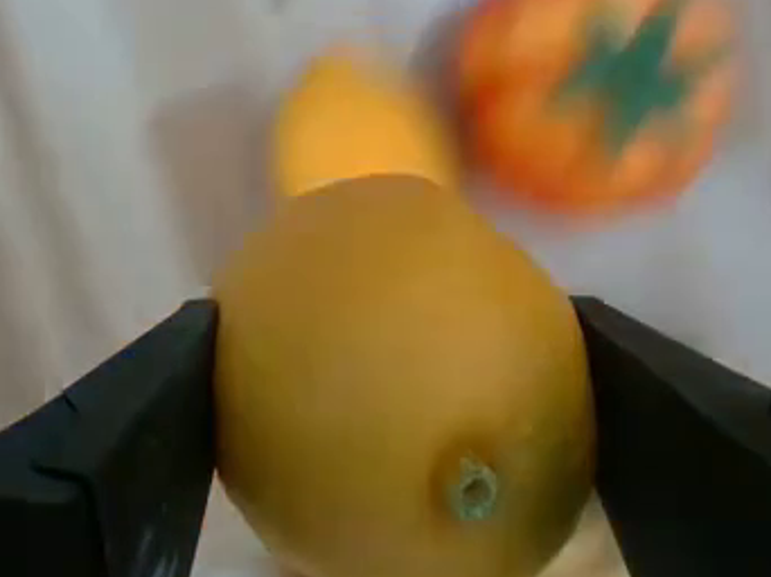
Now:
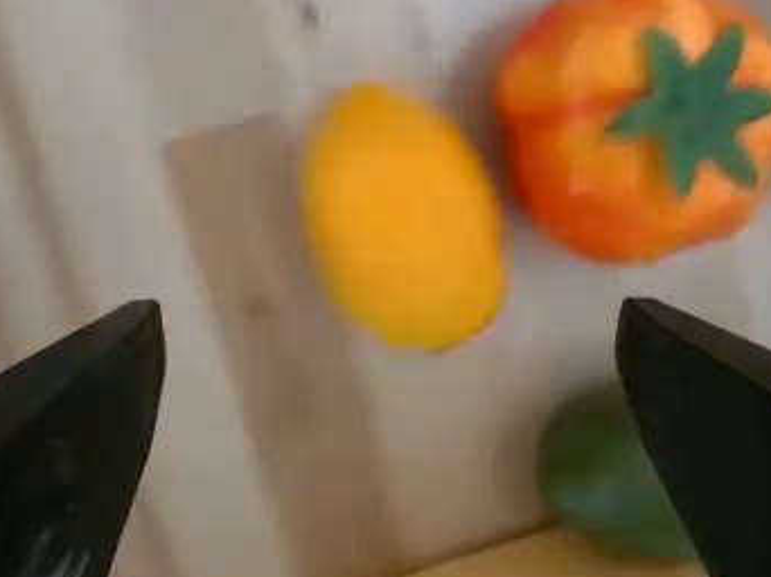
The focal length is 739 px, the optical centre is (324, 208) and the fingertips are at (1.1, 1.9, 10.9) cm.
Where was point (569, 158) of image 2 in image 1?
[517, 125]
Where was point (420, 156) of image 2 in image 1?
[382, 118]
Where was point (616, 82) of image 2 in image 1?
[559, 56]
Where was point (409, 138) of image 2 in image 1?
[379, 105]
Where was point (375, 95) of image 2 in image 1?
[347, 64]
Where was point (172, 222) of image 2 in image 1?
[158, 184]
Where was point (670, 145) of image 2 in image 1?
[608, 113]
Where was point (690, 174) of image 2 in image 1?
[626, 141]
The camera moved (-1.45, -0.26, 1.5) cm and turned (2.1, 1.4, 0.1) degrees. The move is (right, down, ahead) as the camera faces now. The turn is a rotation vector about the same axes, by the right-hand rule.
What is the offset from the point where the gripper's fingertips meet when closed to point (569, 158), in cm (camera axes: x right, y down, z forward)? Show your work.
In image 1: (517, 125)
Lens distortion: small
With the camera's turn undone = (517, 125) rotated by (-2.1, -1.4, -0.1) degrees = (497, 152)
Shift in x = 497 - 569 = -72 px
Pixels from centre = 497 - 324 = 173 px
Depth = (focal length × move right - pixels from centre × move ahead) / shift = (739 × (-1.45) - 173 × 1.5) / (-72) = (-1071.55 - 259.5) / (-72) = -1331.05 / (-72) = 18.5 cm
Right of the camera = (x - centre x) × depth / focal length = (569 - 324) × 18.5 / 739 = 6.1 cm
Down from the camera = (y - centre y) × depth / focal length = (158 - 208) × 18.5 / 739 = -1.3 cm
Offset = (right, down, depth) - fingertips = (6.1, -1.3, 18.5) - (1.1, 1.9, 10.9) = (5.0, -3.2, 7.6) cm
Between the fingers? no
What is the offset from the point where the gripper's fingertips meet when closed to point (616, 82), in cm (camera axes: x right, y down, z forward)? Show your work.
In image 1: (559, 56)
Lens distortion: small
With the camera's turn undone = (559, 56) rotated by (-2.1, -1.4, -0.1) degrees = (538, 85)
Shift in x = 538 - 616 = -78 px
Pixels from centre = 538 - 324 = 214 px
Depth = (focal length × move right - pixels from centre × move ahead) / shift = (739 × (-1.45) - 214 × 1.5) / (-78) = (-1071.55 - 321) / (-78) = -1392.55 / (-78) = 17.9 cm
Right of the camera = (x - centre x) × depth / focal length = (616 - 324) × 17.9 / 739 = 7.1 cm
Down from the camera = (y - centre y) × depth / focal length = (82 - 208) × 17.9 / 739 = -3.1 cm
Offset = (right, down, depth) - fingertips = (7.1, -3.1, 17.9) - (1.1, 1.9, 10.9) = (6.0, -5.0, 7.0) cm
Between the fingers? no
